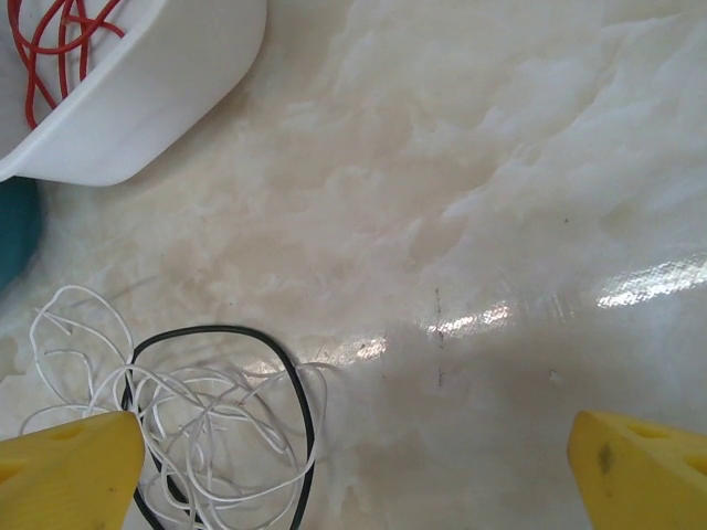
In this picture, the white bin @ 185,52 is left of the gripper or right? left
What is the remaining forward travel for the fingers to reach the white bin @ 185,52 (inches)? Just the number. 4.4
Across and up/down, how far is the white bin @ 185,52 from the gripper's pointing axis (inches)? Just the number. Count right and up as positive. [-2.5, 3.0]
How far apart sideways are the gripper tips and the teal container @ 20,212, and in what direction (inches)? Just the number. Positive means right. -7.1
